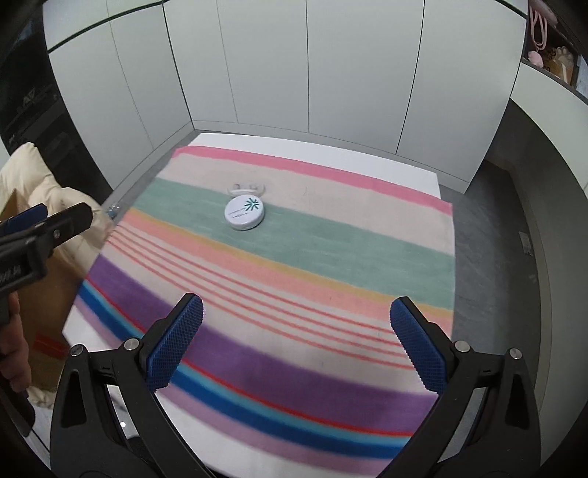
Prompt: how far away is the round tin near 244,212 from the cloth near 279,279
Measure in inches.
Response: 4.2 in

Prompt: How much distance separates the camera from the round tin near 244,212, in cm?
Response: 30.5 cm

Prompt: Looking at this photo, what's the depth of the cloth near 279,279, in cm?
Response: 26.4 cm

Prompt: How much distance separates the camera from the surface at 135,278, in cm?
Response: 26.6 cm

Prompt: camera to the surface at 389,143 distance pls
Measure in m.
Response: 0.972 m

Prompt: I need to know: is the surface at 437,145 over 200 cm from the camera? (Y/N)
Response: N

